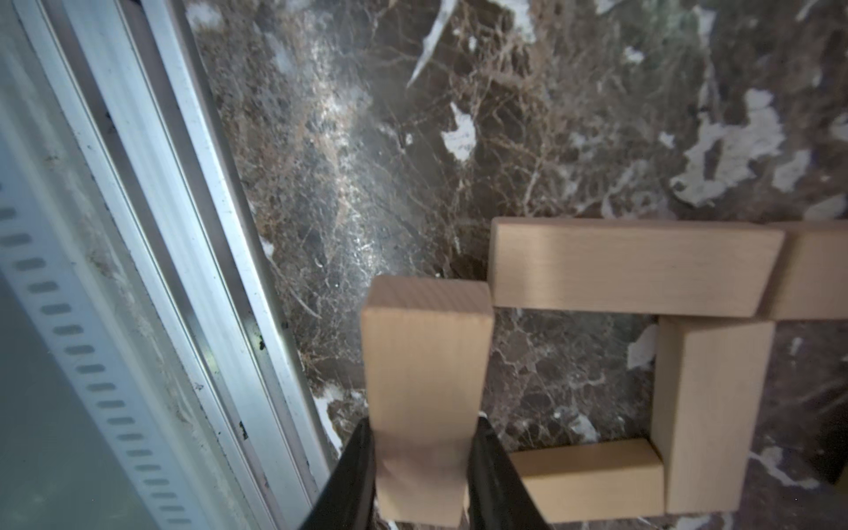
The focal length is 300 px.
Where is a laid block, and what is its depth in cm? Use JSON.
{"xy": [440, 372], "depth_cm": 7.6}
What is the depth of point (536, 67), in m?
0.098
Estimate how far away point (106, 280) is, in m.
0.135
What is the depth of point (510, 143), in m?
0.106
